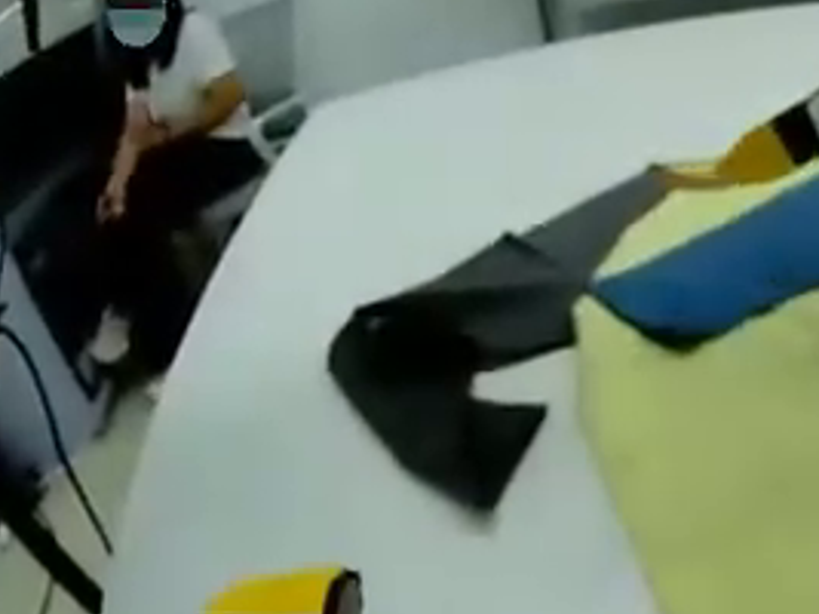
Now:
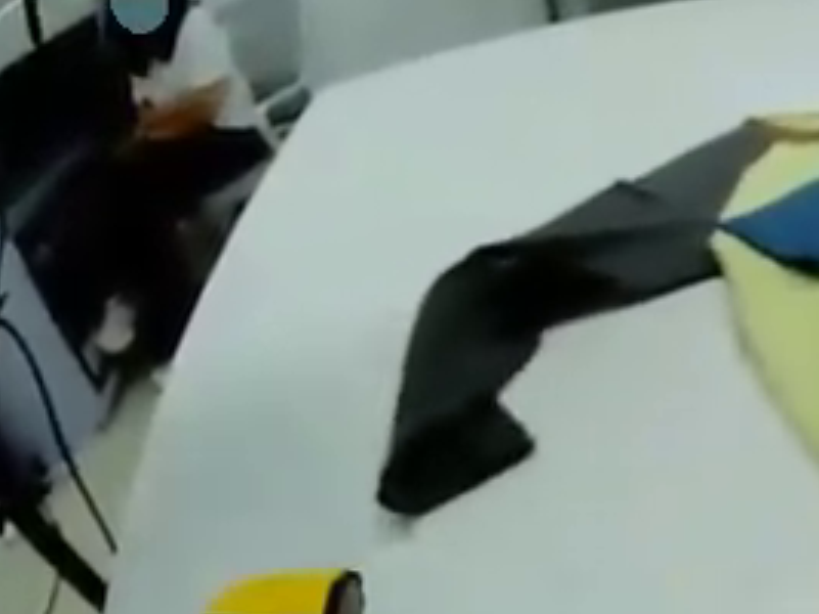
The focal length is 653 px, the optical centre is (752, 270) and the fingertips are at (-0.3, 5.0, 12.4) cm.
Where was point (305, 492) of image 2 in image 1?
[287, 504]
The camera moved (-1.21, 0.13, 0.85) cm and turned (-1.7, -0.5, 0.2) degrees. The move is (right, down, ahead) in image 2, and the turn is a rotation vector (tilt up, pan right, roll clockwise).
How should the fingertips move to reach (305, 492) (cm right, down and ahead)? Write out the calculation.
In image 1: (287, 504)
Lens distortion: too large to triangulate
Estimated depth ≈ 24.0 cm
Right of the camera ≈ -21.0 cm
Down from the camera ≈ 10.4 cm
Offset = (right, down, depth) − fingertips = (-21.0, 10.4, 24.0) − (-0.3, 5.0, 12.4) = (-20.7, 5.4, 11.6) cm
Between the fingers? no
